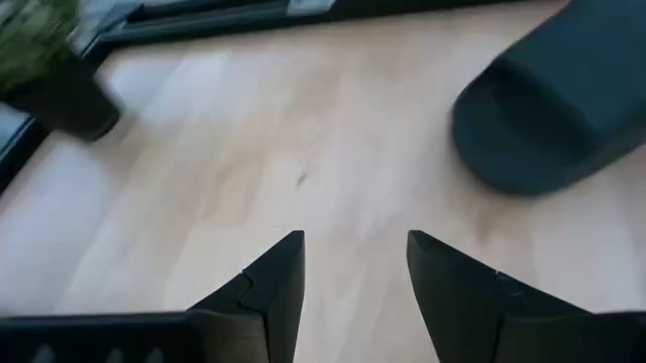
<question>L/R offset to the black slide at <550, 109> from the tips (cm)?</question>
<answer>right 11.8 centimeters</answer>
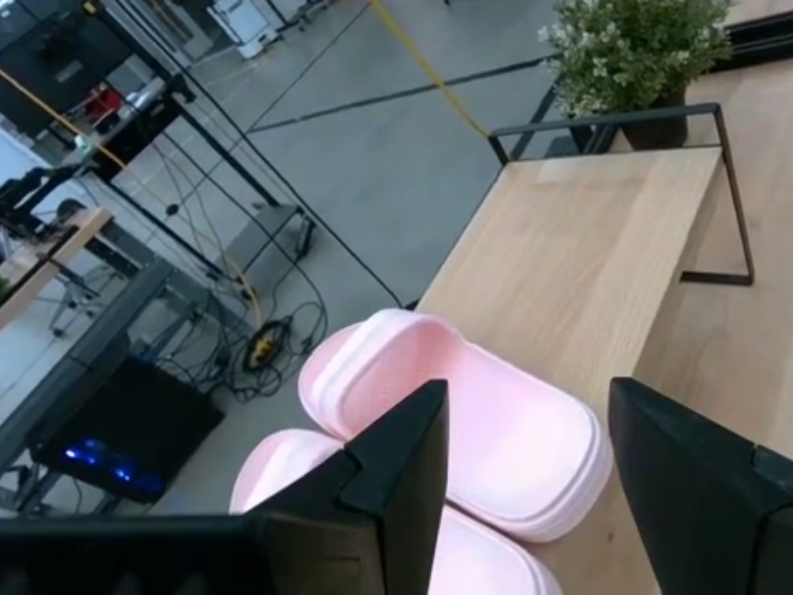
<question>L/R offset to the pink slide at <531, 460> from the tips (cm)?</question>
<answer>right 1.7 centimeters</answer>
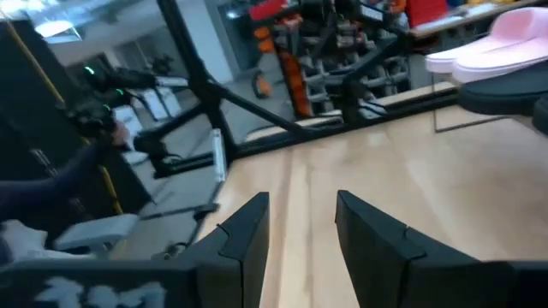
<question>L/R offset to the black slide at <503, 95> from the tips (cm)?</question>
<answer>right 23.0 centimeters</answer>
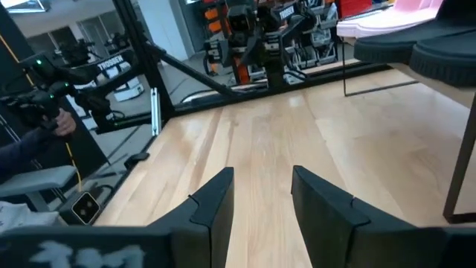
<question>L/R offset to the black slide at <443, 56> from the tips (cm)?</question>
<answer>right 16.1 centimeters</answer>
